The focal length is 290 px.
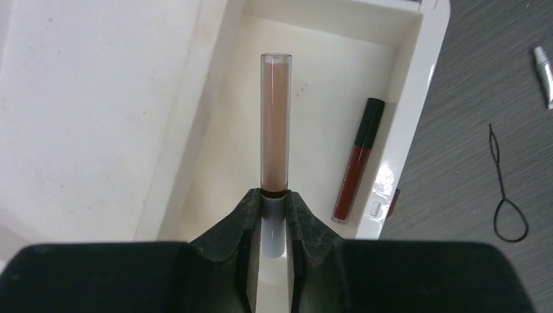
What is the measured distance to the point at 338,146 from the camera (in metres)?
0.237

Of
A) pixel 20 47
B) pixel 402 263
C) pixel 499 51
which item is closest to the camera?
pixel 402 263

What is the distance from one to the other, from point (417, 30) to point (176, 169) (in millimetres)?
166

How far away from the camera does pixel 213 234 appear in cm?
8.3

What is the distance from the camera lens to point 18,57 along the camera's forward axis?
0.217 metres

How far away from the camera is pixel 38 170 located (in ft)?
0.723

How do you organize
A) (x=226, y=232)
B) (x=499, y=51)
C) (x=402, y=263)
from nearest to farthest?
(x=402, y=263) → (x=226, y=232) → (x=499, y=51)

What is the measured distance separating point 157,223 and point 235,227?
0.374ft

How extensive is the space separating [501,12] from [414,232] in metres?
0.283

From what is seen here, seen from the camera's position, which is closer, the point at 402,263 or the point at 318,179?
the point at 402,263

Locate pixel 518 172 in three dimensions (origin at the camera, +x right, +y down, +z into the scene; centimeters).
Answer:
(29.0, 1.9, 33.8)

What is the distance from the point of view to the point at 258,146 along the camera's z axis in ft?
0.832

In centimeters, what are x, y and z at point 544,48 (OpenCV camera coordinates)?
(30.5, -12.3, 32.4)

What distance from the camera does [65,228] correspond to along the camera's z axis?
0.217m

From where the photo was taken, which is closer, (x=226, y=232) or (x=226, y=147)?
(x=226, y=232)

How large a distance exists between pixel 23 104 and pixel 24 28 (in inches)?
2.23

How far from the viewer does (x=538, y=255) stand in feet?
1.109

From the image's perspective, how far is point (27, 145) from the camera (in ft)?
0.728

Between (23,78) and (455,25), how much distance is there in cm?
44.3

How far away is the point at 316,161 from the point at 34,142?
0.224 meters

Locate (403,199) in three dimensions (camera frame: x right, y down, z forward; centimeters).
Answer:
(16.7, 5.7, 37.5)

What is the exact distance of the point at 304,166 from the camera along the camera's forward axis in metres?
0.246

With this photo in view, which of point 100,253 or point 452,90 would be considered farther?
point 452,90
